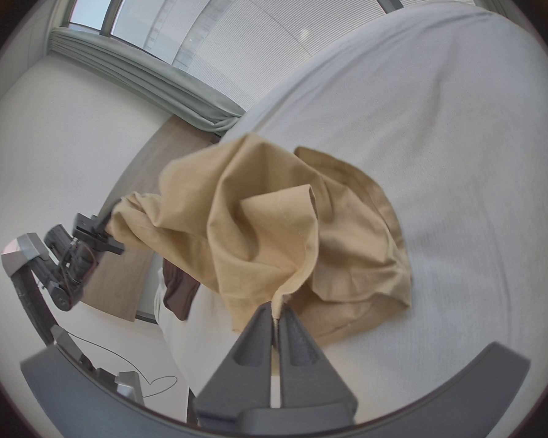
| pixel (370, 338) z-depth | 3.5 inches |
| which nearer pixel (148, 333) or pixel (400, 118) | Pixel (400, 118) |
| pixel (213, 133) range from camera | 48.6 inches |
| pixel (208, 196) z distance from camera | 5.7 inches |
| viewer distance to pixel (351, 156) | 7.0 inches |
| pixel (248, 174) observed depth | 4.9 inches |
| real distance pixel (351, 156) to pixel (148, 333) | 41.8 inches |
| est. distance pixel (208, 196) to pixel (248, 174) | 1.9 inches |
